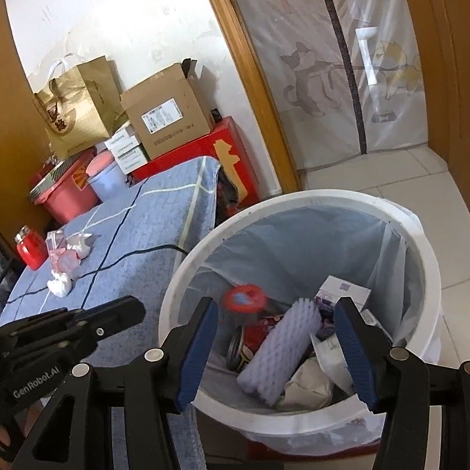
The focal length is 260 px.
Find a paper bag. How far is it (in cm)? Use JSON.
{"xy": [76, 114], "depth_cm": 62.7}
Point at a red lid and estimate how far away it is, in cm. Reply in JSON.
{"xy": [244, 299], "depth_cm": 27.8}
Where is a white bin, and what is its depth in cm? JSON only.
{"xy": [430, 259], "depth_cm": 17.2}
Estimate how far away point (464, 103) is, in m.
0.647
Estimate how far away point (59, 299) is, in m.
0.313
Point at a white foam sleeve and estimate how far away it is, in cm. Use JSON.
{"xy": [280, 352], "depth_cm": 21.9}
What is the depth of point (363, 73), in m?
1.007
